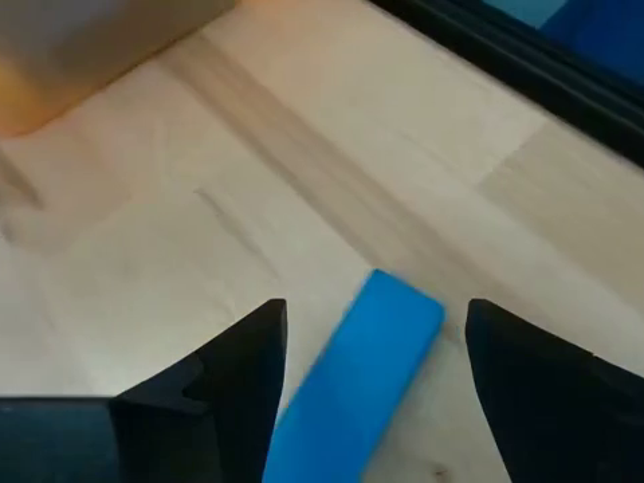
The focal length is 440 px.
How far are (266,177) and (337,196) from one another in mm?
29

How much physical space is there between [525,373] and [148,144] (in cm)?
16.5

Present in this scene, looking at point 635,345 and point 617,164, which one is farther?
point 617,164

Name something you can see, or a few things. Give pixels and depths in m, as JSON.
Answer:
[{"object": "blue block", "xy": [360, 369], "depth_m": 0.117}]

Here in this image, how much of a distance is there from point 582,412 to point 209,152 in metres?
0.154

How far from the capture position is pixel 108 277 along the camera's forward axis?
156mm

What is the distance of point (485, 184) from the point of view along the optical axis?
0.509 ft

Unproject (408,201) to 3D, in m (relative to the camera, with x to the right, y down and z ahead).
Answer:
(0.031, -0.014, 0.156)

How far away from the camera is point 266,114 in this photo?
182 mm

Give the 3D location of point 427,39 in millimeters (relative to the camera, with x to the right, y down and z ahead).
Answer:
(46, -89, 191)

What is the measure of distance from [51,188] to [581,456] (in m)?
0.195

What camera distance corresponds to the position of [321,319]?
0.140 m

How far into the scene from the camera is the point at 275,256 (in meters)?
0.152

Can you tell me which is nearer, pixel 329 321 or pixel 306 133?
pixel 329 321

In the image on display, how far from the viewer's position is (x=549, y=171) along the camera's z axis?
15.5 centimetres

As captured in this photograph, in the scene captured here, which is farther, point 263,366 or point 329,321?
point 329,321

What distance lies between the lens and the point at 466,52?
186mm

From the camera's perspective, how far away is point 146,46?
7.71 inches
